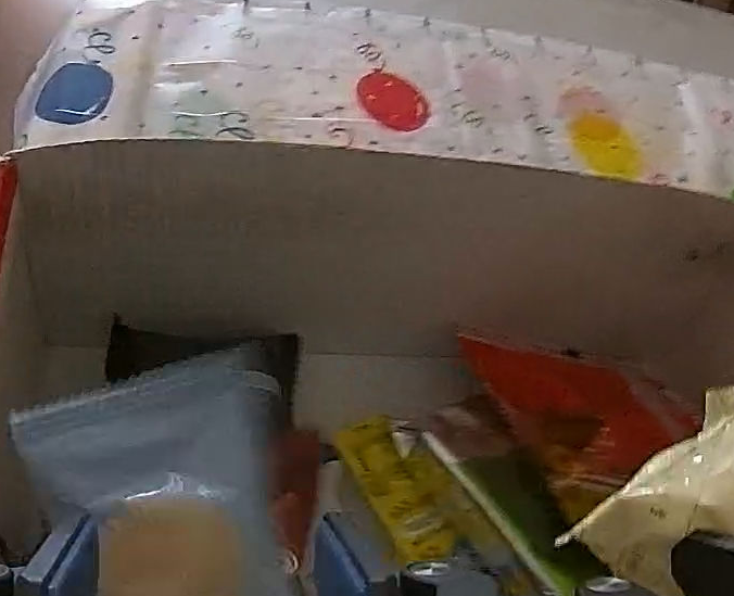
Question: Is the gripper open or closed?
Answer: The gripper is open, with its fingers apart.

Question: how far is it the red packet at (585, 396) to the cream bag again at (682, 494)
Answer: around 10.0 centimetres

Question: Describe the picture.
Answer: A gripper with blue fingers reaches into an open white box with colourful spots on its rim, which holds several colourful packets.

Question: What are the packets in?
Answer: An open box

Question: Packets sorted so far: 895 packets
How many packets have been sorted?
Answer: 895 packets have been sorted so far.

